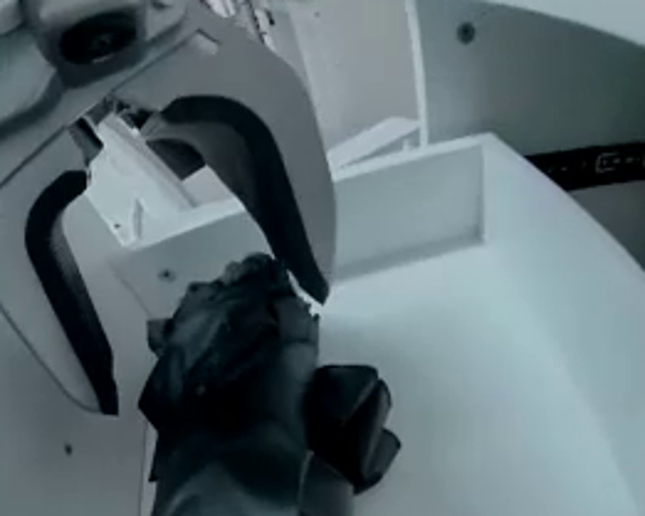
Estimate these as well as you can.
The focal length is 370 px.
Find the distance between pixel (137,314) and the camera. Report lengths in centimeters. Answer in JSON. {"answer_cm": 27.2}
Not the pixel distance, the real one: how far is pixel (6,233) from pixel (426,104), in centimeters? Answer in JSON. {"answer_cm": 26.3}
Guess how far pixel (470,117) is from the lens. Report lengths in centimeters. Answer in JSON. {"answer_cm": 28.2}
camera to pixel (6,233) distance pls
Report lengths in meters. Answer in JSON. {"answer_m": 0.109}
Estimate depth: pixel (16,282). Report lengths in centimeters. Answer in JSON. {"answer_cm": 10.9}
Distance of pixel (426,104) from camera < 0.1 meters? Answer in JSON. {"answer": false}
